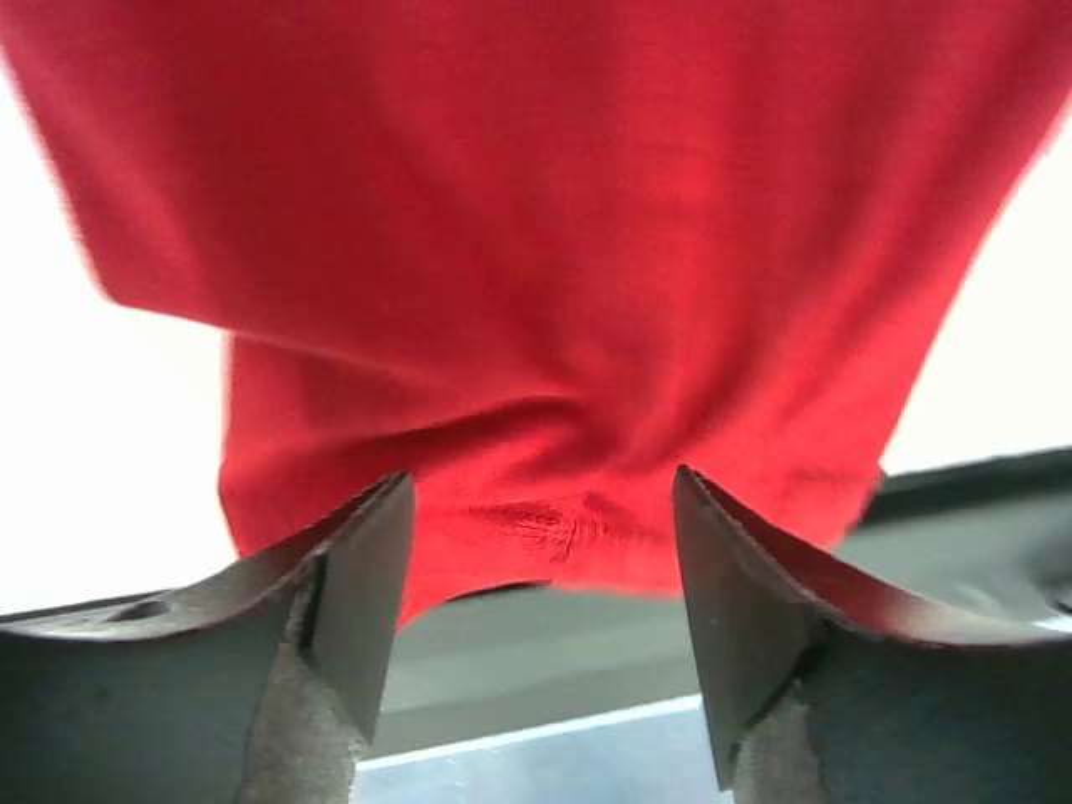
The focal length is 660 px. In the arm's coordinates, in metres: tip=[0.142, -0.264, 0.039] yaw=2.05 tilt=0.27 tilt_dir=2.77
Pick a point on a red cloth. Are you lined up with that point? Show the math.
Red cloth: pixel (530, 255)
Going straight down, the gripper lands at: (515, 401)
Gap right in the image ≈ 0.006 m
Gap up in the image ≈ 0.041 m
Image right, in the arm's axes = (cos(yaw), sin(yaw)) = (cos(2.05), sin(2.05)) = (-0.461, 0.887)
Image up, in the arm's axes = (-sin(yaw), cos(yaw)) = (-0.887, -0.461)
Move = gap right × image right + gap up × image up = 0.006 × (-0.461, 0.887) + 0.041 × (-0.887, -0.461) = (-0.039, -0.014) m
New position = tip + move = (0.142, -0.264) + (-0.039, -0.014) = (0.103, -0.278) m
Length of the move = √((-0.039)² + (-0.014)²) = 0.041 m
Lined up (within 0.02 m)? 0.041 ≥ 0.02, so no
